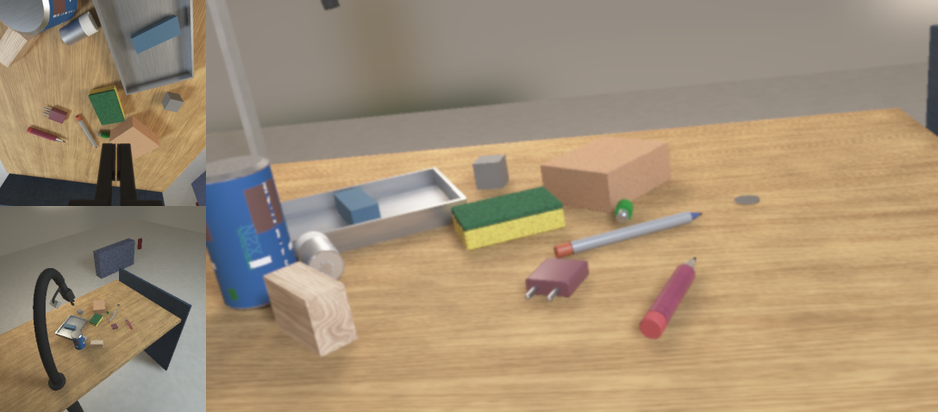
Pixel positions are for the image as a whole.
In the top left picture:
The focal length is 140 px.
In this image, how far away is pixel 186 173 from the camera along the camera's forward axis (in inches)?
77.25

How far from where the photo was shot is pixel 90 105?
0.384 metres

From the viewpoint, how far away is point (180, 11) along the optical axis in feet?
0.763

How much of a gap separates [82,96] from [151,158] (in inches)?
13.36

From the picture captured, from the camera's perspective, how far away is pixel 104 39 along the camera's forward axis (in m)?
0.281

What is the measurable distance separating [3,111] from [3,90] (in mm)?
77

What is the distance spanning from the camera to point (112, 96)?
0.327m

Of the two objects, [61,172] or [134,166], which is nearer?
[134,166]

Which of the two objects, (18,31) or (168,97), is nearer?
(18,31)

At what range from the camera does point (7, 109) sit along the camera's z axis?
429 mm

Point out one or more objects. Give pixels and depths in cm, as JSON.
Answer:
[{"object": "box", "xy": [135, 136], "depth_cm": 37.6}, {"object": "block", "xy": [156, 34], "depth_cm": 23.8}, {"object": "battery", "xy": [78, 29], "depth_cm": 24.6}, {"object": "sponge", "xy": [107, 105], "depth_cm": 34.5}, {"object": "tray", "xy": [156, 58], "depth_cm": 28.6}, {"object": "plug", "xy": [56, 115], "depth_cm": 40.1}]

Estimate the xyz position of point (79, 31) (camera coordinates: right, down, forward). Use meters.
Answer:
(-0.039, -0.122, 0.247)

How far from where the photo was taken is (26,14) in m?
0.162

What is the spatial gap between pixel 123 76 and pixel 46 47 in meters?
0.171

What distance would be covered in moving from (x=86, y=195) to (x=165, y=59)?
0.662 meters

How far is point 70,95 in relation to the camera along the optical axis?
374 mm

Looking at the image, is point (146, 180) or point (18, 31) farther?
point (146, 180)

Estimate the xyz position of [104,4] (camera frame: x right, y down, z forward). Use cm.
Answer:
(0.3, -16.9, 24.4)
